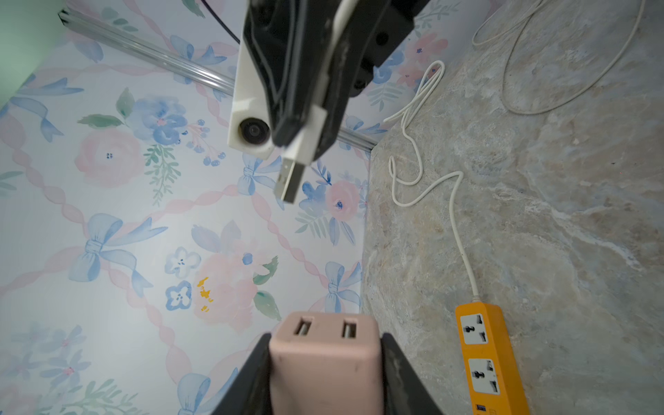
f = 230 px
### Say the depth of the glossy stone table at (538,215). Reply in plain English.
In camera coordinates, the glossy stone table at (538,215) has a depth of 30.2 centimeters.

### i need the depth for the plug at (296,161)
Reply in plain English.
Relative to the camera, the plug at (296,161) sits at a depth of 7.1 centimeters.

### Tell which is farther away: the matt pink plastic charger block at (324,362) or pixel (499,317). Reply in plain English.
Given the matt pink plastic charger block at (324,362) and pixel (499,317), the farther one from the lens is pixel (499,317).

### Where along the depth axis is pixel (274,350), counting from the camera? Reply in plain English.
The camera sees pixel (274,350) at a depth of 8.1 centimeters.

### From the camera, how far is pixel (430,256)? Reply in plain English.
Measured from the camera, pixel (430,256) is 45.7 centimeters away.

